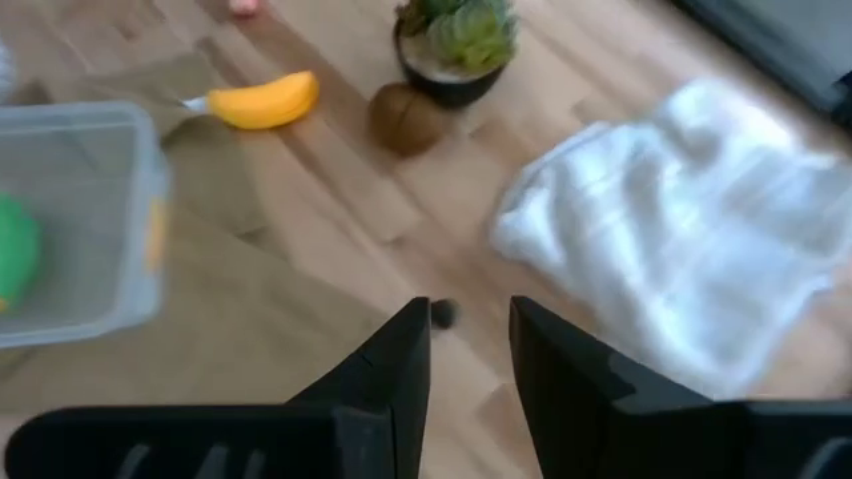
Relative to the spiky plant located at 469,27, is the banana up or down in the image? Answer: down
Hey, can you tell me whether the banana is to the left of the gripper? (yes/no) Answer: Yes
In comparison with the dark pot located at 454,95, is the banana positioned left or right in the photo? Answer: left
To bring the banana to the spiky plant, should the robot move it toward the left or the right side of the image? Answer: right
